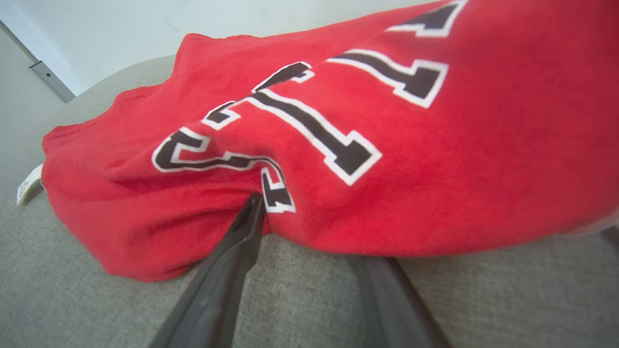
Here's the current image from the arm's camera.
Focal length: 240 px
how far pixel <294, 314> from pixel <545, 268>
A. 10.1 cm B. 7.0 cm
A
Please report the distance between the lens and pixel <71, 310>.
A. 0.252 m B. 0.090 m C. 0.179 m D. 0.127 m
D
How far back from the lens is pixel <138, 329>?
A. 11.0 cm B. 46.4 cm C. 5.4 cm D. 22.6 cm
A
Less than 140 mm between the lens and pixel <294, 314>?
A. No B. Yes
B
